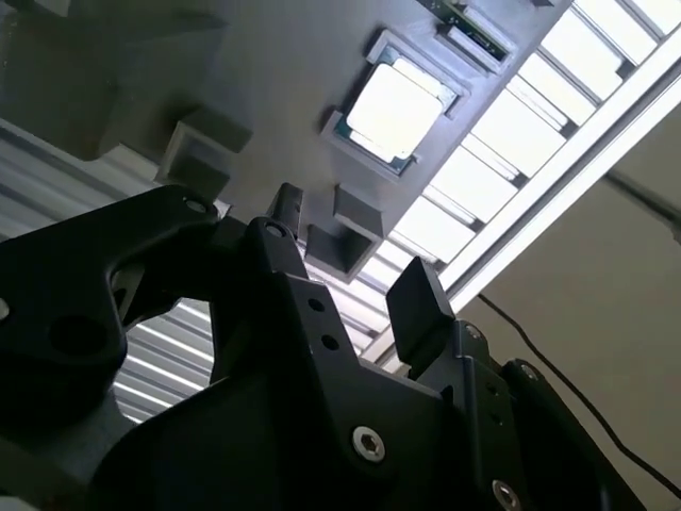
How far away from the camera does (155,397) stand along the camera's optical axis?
1.260 ft

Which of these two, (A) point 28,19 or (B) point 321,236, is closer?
(A) point 28,19

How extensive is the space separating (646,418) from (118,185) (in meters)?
1.91

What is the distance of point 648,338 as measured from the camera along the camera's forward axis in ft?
4.07

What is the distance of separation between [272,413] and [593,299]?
1.28 m

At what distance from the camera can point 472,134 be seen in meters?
0.26

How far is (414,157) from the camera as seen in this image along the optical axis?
9.78 inches

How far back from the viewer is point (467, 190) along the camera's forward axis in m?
0.27

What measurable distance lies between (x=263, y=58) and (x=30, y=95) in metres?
0.14

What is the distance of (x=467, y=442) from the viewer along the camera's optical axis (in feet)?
0.24

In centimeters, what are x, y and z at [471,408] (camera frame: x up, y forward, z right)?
(-3.0, 8.2, 2.6)

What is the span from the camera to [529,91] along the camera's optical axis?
0.791 ft

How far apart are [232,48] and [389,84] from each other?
87 millimetres

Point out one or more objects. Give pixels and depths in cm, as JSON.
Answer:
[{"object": "cpu", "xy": [393, 106], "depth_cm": 22.6}]

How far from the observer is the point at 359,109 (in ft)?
0.74

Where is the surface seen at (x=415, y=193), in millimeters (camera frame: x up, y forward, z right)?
(39, 267, 48)

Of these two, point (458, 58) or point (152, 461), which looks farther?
point (458, 58)

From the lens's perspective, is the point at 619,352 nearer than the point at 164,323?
No
